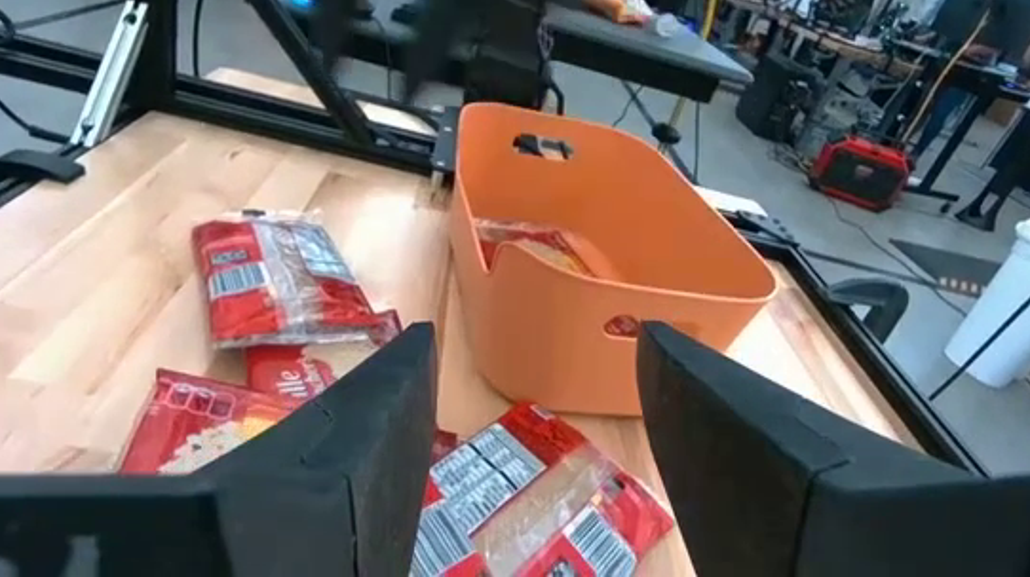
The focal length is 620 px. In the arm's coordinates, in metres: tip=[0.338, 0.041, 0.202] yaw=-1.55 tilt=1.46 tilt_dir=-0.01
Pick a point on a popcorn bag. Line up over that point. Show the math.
Popcorn bag: pixel (286, 295)
Going straight down, the gripper lands: below the image
Error right in the image ≈ -0.097 m
Error up in the image ≈ 0.251 m
Image right, in the arm's axes = (cos(yaw), sin(yaw)) = (cos(-1.55), sin(-1.55)) = (0.021, -1.000)
Image up, in the arm's axes = (-sin(yaw), cos(yaw)) = (1.000, 0.021)
Move = error right · image right + error up · image up = -0.097 · (0.021, -1.000) + 0.251 · (1.000, 0.021) = (0.249, 0.102) m
New position = tip + move = (0.338, 0.041) + (0.249, 0.102) = (0.587, 0.143) m
Length of the move = √(0.249² + 0.102²) = 0.269 m
Already lined up (within 0.02 m)? 0.269 ≥ 0.02, so no
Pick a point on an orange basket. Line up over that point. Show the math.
Orange basket: pixel (683, 274)
Going straight down, the gripper lands: below the image
Error right in the image ≈ 0.189 m
Error up in the image ≈ 0.334 m
Image right, in the arm's axes = (cos(yaw), sin(yaw)) = (cos(-1.55), sin(-1.55)) = (0.021, -1.000)
Image up, in the arm's axes = (-sin(yaw), cos(yaw)) = (1.000, 0.021)
Move = error right · image right + error up · image up = 0.189 · (0.021, -1.000) + 0.334 · (1.000, 0.021) = (0.338, -0.182) m
New position = tip + move = (0.338, 0.041) + (0.338, -0.182) = (0.676, -0.141) m
Length of the move = √(0.338² + (-0.182)²) = 0.384 m
Already lined up (within 0.02 m)? 0.384 ≥ 0.02, so no
